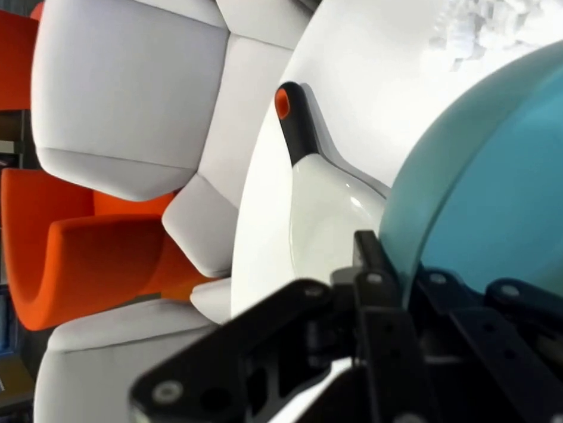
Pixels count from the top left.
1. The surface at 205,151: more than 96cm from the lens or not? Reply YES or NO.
YES
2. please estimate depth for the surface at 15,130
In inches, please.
~209.9in
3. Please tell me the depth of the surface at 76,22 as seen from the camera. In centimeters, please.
~99.2cm
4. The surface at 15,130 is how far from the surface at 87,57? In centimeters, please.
~511.7cm
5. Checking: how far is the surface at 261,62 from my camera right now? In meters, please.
~1.027m
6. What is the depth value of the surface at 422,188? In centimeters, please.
~13.0cm
